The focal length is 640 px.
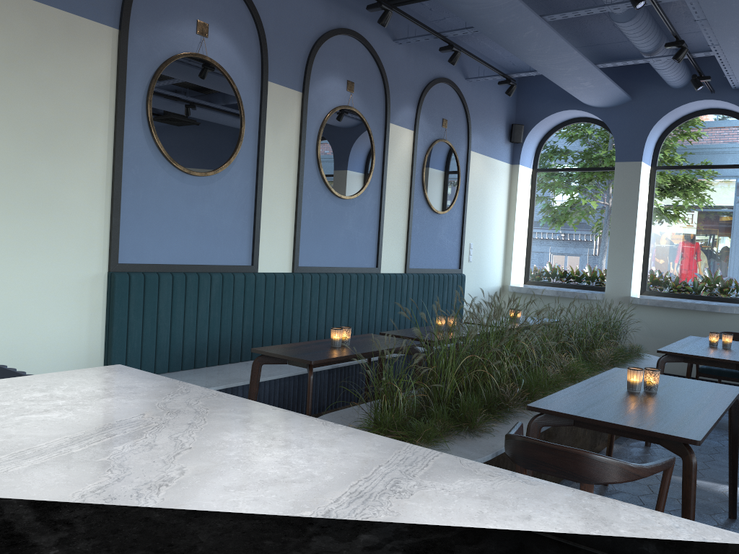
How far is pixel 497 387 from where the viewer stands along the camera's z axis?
389 cm

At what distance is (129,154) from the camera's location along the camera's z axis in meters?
4.16

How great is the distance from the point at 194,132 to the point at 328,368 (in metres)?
2.04

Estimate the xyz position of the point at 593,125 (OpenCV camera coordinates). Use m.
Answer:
(3.08, -2.09, 8.79)

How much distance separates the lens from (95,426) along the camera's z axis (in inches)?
40.6

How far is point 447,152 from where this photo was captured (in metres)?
7.47

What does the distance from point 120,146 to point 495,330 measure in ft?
8.79

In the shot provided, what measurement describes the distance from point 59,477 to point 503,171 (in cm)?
843

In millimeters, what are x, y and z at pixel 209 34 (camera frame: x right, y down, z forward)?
(-1150, -1746, 4602)

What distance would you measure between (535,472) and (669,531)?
3032mm

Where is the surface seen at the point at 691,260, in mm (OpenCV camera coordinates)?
(4064, -205, 8089)

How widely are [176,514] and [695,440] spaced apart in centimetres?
218

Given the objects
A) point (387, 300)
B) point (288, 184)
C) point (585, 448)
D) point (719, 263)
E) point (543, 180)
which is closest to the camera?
point (585, 448)

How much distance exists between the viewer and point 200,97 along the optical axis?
4568 mm

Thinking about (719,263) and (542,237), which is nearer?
(719,263)

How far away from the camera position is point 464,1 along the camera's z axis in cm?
501

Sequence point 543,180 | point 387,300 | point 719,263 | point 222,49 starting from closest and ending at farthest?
point 222,49 < point 387,300 < point 719,263 < point 543,180

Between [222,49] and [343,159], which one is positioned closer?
[222,49]

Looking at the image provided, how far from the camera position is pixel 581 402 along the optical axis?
296 cm

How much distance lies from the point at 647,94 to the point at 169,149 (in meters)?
6.12

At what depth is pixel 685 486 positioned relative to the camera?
8.15 ft

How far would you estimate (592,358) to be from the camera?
5.47 meters

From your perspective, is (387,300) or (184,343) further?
(387,300)
